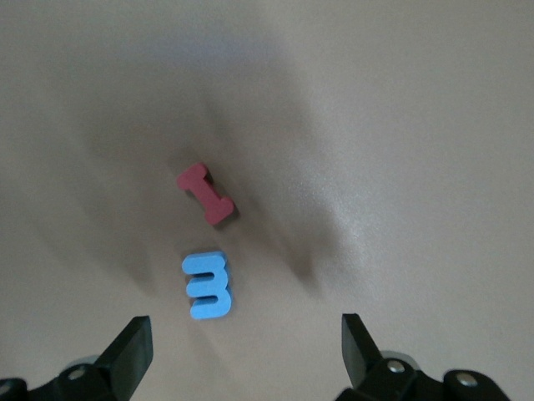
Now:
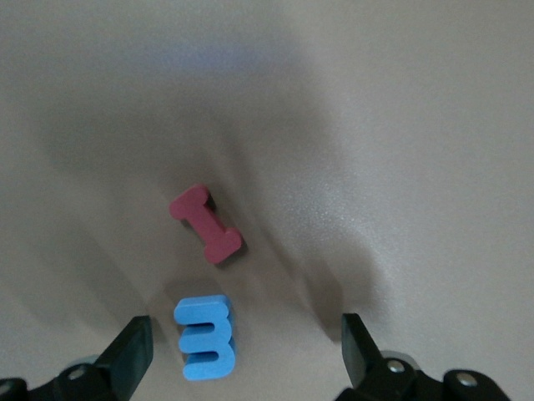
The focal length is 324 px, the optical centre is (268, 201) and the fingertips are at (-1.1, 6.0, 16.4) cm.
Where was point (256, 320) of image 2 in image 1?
[248, 270]
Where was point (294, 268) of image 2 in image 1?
[277, 229]
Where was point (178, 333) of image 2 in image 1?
[185, 282]
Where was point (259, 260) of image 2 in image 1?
[248, 222]
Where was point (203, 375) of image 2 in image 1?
[206, 315]
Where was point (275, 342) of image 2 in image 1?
[264, 288]
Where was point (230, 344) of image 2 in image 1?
[227, 289]
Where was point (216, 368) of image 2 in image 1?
[216, 308]
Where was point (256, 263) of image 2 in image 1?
[246, 224]
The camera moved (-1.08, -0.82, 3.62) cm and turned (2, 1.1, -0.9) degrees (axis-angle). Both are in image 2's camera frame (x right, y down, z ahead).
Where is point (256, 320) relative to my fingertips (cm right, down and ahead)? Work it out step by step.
Same point in image 1: (248, 270)
Lens distortion: small
With the camera's turn undone = (248, 270) rotated by (-2, -1.1, 0.9) degrees = (240, 282)
Disparity in y = 282 - 320 = -38 px
Pixels from centre = 282 - 201 = 81 px
Depth = (focal length * move down - pixels from centre * move ahead) / disparity = (324 * (-0.82) - 81 * 3.62) / (-38) = (-265.68 - 293.22) / (-38) = -558.9 / (-38) = 14.7 cm
Right of the camera = (x - centre x) * depth / focal length = (256 - 268) * 14.7 / 324 = -0.5 cm
Down from the camera = (y - centre y) * depth / focal length = (320 - 201) * 14.7 / 324 = 5.4 cm
Offset = (right, down, depth) - fingertips = (-0.5, 5.4, 14.7) - (-1.1, 6.0, 16.4) = (0.6, -0.6, -1.7) cm
Between the fingers? yes
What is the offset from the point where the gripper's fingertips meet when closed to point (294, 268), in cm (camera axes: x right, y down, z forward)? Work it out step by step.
Same point in image 1: (277, 229)
Lens distortion: small
With the camera's turn undone = (277, 229) rotated by (-2, -1.1, 0.9) degrees = (270, 241)
Disparity in y = 241 - 268 = -27 px
Pixels from centre = 241 - 201 = 40 px
Depth = (focal length * move down - pixels from centre * move ahead) / disparity = (324 * (-0.82) - 40 * 3.62) / (-27) = (-265.68 - 144.8) / (-27) = -410.48 / (-27) = 15.2 cm
Right of the camera = (x - centre x) * depth / focal length = (294 - 268) * 15.2 / 324 = 1.2 cm
Down from the camera = (y - centre y) * depth / focal length = (268 - 201) * 15.2 / 324 = 3.1 cm
Offset = (right, down, depth) - fingertips = (1.2, 3.1, 15.2) - (-1.1, 6.0, 16.4) = (2.3, -2.9, -1.2) cm
Between the fingers? no
